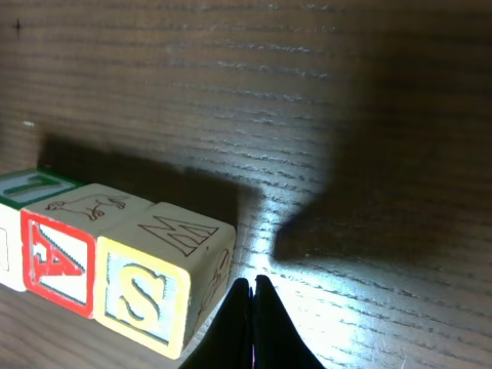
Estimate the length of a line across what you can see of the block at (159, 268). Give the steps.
Real size ≈ 4.1 cm
Endpoints: (135, 339), (181, 208)
Size in pixels = √((181 − 135)² + (339 − 208)²) = 139 px
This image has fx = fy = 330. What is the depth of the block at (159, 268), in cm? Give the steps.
Distance = focal length × real size ÷ size in pixels = 330 × 4.1 ÷ 139 = 9.7 cm
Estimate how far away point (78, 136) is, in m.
0.123
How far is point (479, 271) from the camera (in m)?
0.087
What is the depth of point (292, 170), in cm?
9.8
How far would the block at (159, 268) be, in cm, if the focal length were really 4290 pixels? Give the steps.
Distance = focal length × real size ÷ size in pixels = 4290 × 4.1 ÷ 139 = 126.5 cm
